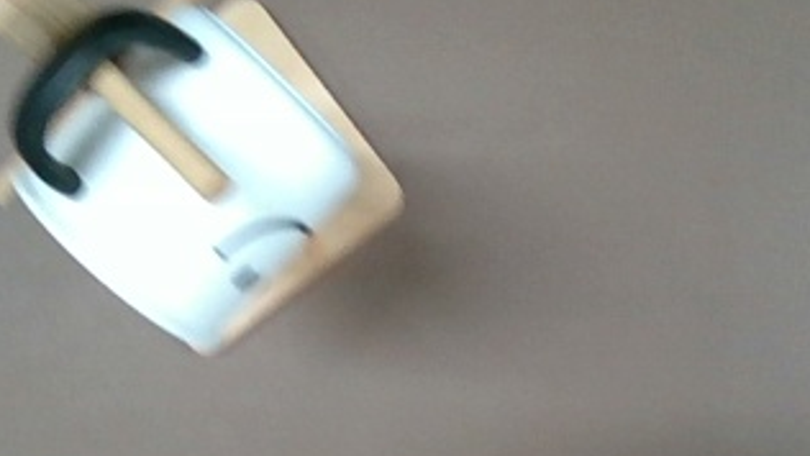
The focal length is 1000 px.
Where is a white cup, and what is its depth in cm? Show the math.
Location: (183, 257)
Endpoints: (82, 262), (263, 59)
Span in pixels = √((263 - 82)² + (262 - 59)²) = 272 px
True span ≈ 8.9 cm
Distance from the camera = focal length × true span / span in pixels = 1000 × 8.9 / 272 = 32.7 cm
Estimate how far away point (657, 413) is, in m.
0.606
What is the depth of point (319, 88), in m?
0.602
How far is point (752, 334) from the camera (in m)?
0.602
